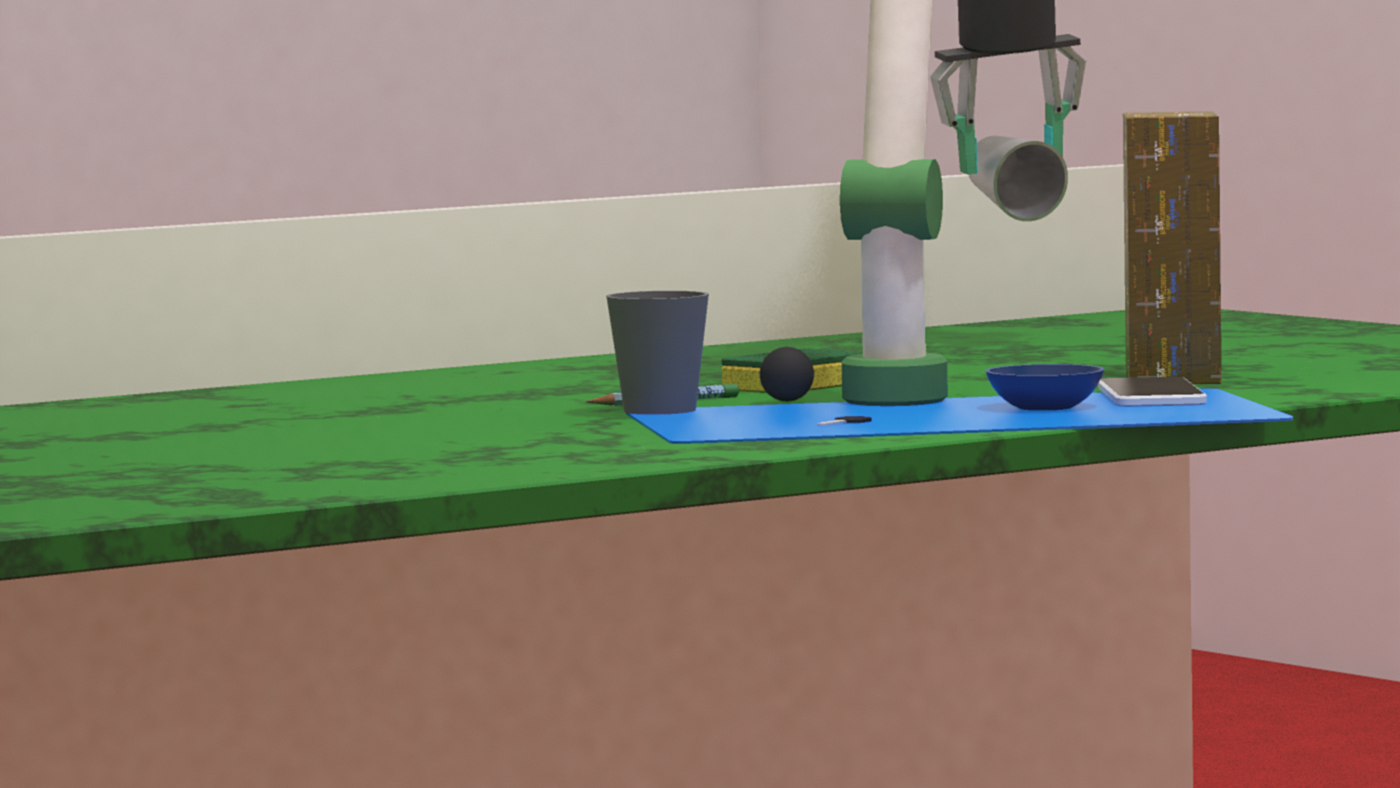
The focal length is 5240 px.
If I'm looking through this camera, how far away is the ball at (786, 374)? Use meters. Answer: About 4.06 m.
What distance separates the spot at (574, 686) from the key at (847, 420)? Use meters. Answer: About 0.70 m.
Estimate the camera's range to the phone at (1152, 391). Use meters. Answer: About 4.02 m.
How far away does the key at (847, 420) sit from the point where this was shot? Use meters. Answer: About 3.92 m.
